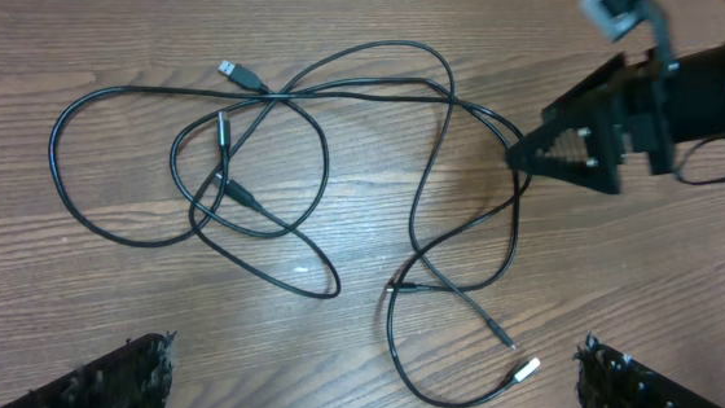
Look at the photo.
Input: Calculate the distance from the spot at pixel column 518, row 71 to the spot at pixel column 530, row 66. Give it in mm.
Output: 18 mm.
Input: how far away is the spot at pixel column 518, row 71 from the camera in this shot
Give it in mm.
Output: 483 mm.
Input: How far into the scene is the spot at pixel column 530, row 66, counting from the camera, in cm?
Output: 48.8 cm.
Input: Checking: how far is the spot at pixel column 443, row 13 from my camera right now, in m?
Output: 0.475 m.
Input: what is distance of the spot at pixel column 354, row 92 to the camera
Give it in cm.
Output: 43.5 cm.
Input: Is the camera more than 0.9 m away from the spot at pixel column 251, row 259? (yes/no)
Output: No.
